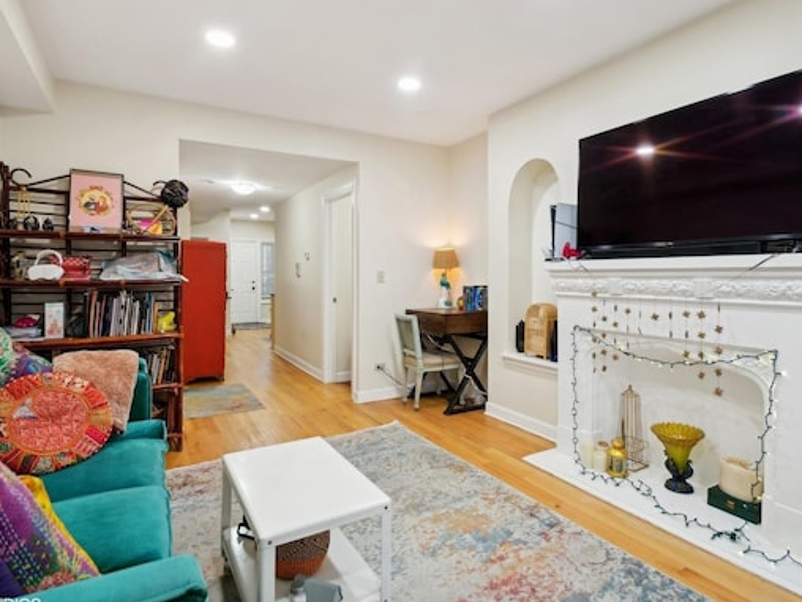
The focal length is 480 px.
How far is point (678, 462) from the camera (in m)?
2.473
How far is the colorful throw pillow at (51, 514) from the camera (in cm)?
111.4
